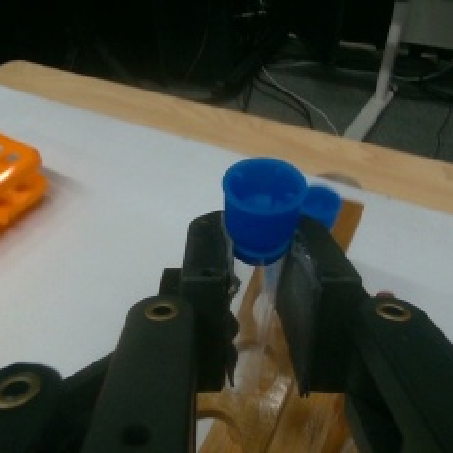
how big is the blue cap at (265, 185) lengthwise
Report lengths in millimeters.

about 19 millimeters

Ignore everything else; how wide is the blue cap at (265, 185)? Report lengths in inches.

about 0.5 inches

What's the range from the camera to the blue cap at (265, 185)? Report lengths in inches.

about 3.0 inches

